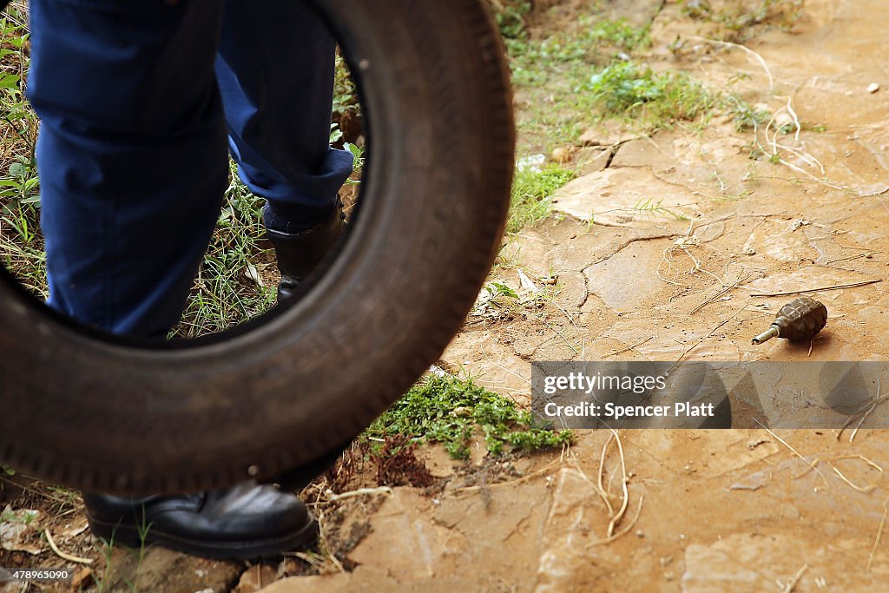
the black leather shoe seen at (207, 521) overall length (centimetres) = 28
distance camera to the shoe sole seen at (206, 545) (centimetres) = 151
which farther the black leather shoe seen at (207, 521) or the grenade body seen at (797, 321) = grenade body
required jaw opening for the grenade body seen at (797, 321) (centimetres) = 6
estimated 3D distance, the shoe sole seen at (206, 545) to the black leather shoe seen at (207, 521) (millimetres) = 30
